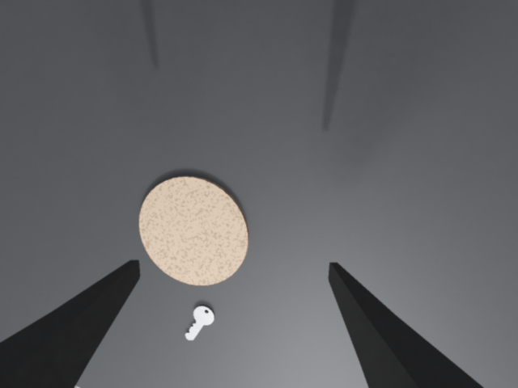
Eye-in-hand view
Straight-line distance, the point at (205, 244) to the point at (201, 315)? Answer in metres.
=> 0.07
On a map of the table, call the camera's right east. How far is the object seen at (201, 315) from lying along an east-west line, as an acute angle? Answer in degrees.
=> 50
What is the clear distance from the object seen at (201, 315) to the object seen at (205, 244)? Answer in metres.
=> 0.02
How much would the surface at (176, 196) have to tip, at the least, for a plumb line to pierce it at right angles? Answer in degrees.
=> 0
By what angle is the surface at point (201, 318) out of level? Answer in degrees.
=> 1
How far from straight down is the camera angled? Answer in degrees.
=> 20
